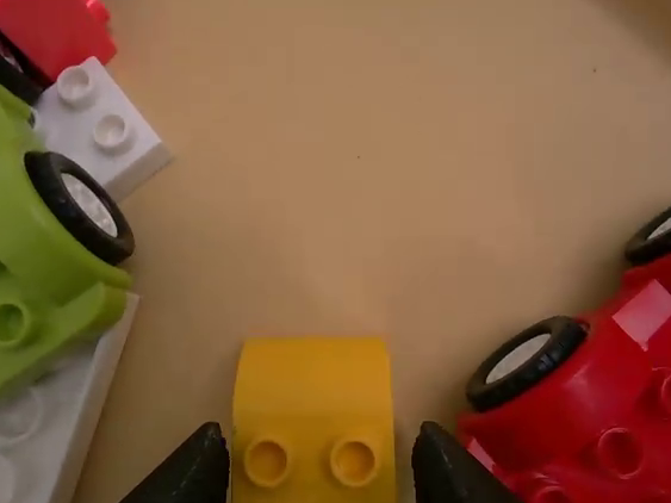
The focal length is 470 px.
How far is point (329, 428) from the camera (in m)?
0.09
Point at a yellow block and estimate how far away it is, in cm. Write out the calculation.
Location: (312, 395)
Edges: (231, 448), (395, 448)
Span in pixels = 395 - 231 = 164 px
Actual span ≈ 3.0 cm
Depth = focal length × actual span / span in pixels = 470 × 3.0 / 164 = 8.6 cm
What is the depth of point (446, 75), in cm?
12.2
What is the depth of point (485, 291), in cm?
11.3
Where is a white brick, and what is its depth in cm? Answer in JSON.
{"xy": [103, 126], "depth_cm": 11.3}
